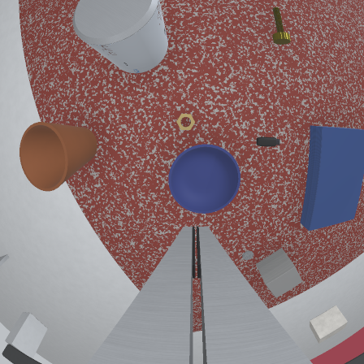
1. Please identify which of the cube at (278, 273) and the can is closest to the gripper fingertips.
can
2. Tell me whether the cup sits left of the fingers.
yes
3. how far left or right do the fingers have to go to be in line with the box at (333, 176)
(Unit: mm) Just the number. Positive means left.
-202
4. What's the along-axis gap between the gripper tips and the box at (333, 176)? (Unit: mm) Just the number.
120
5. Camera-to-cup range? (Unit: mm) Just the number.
192
